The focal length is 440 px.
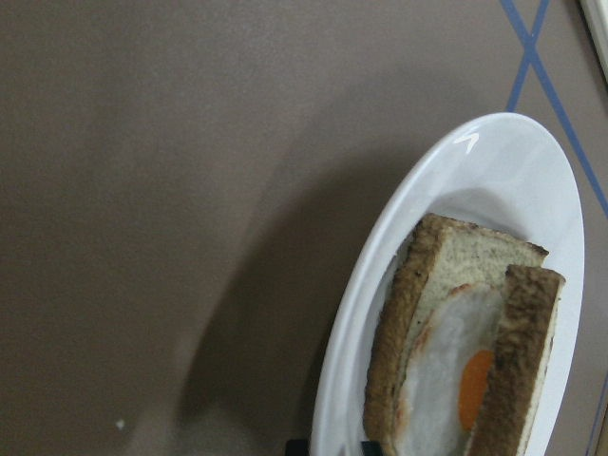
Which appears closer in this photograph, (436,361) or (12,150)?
(12,150)

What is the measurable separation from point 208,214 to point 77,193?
0.036m

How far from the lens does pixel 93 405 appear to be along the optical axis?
0.117m

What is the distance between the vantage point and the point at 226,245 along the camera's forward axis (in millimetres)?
138

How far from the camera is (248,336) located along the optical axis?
147mm

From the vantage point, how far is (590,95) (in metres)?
0.338

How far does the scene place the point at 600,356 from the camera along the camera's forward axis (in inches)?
17.83

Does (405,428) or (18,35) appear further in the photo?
(405,428)

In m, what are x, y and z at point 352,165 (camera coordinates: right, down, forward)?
(0.019, -0.025, 0.171)

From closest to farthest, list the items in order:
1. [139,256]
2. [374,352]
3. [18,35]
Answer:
[18,35]
[139,256]
[374,352]

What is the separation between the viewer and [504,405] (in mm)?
152

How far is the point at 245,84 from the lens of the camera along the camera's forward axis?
0.446ft

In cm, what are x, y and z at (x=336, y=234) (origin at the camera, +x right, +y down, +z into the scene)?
(1.2, 0.1, 16.9)

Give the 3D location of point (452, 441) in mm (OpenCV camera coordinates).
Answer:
(62, 88, 183)

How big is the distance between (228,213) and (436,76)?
12.4 centimetres

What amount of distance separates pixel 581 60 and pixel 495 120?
21.0 centimetres

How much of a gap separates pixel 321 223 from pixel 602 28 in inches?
11.50

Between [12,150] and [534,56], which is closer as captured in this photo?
[12,150]

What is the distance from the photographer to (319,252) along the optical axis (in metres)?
0.164

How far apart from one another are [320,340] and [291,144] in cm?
7.5

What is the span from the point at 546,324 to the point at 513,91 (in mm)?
157

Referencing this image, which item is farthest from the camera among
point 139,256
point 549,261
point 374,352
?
point 549,261

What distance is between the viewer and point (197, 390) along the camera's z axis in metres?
0.137
